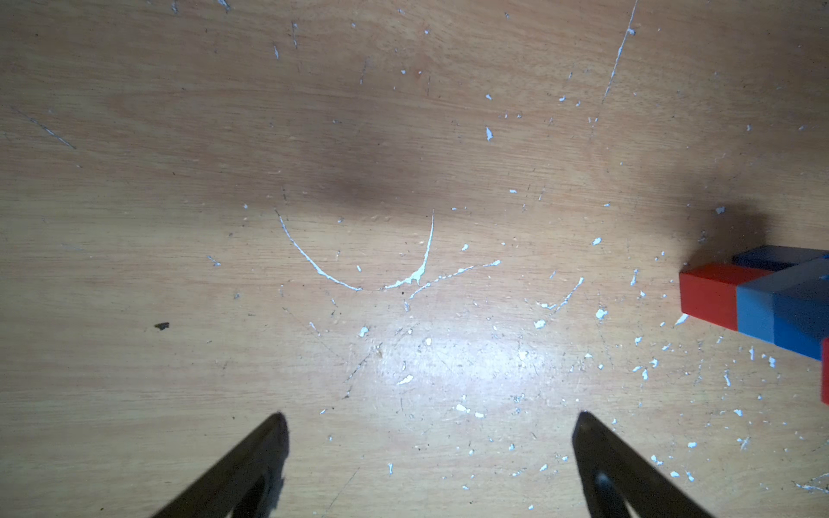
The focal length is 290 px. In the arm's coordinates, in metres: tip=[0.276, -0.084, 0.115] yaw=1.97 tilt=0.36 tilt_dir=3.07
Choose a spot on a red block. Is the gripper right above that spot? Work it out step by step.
Red block: at (709, 285)
Spot straight below the gripper: (393, 312)
Gap right in the image ~ 0.232 m
Gap up in the image ~ 0.015 m
Image right, in the arm's axes = (cos(yaw), sin(yaw)) = (cos(1.97), sin(1.97)) = (-0.389, 0.921)
Image up, in the arm's axes = (-sin(yaw), cos(yaw)) = (-0.921, -0.389)
Move = gap right * image right + gap up * image up = 0.232 * (-0.389, 0.921) + 0.015 * (-0.921, -0.389) = (-0.104, 0.208) m
Goal = tip + move = (0.276, -0.084) + (-0.104, 0.208) = (0.172, 0.124) m
Length of the move = sqrt((-0.104)**2 + 0.208**2) = 0.233 m
Lined up (within 0.02 m)? 0.233 >= 0.02, so no
